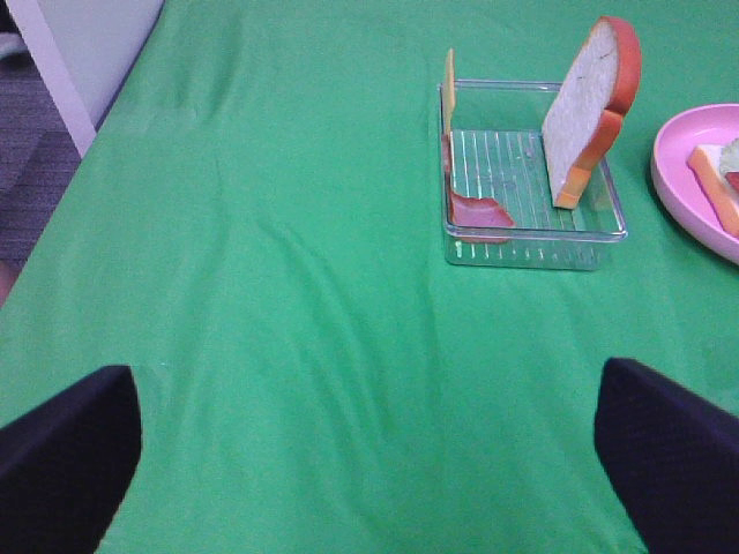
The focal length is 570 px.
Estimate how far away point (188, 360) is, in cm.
40.1
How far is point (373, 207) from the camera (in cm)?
49.9
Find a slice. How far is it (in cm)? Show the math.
Pixel: (583, 120)
Edges: (551, 186), (631, 26)
Span in the image = √((631 − 551)² + (186 − 26)²) = 179 px
Actual span ≈ 13.8 cm
Distance = focal length × actual span ÷ span in the image = 570 × 13.8 ÷ 179 = 43.9 cm
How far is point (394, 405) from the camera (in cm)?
38.1
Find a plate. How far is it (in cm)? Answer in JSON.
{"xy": [711, 124], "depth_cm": 55.1}
